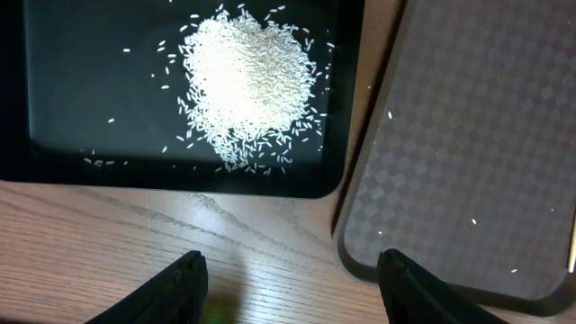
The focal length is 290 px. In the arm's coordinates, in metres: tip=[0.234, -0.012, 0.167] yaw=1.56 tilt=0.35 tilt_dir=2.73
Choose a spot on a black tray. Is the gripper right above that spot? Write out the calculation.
Black tray: pixel (76, 84)
Where the gripper would land: (261, 172)
Offset right in the image ≈ -0.152 m
Offset up in the image ≈ 0.076 m
Image right, in the arm's axes = (cos(yaw), sin(yaw)) = (cos(1.56), sin(1.56)) = (0.011, 1.000)
Image up, in the arm's axes = (-sin(yaw), cos(yaw)) = (-1.000, 0.011)
Move = offset right * image right + offset up * image up = -0.152 * (0.011, 1.000) + 0.076 * (-1.000, 0.011) = (-0.078, -0.151) m
New position = tip + move = (0.234, -0.012) + (-0.078, -0.151) = (0.156, -0.163) m
Distance to move = sqrt((-0.078)^2 + (-0.151)^2) = 0.170 m
Lined up (within 0.02 m)? 0.170 >= 0.02, so no
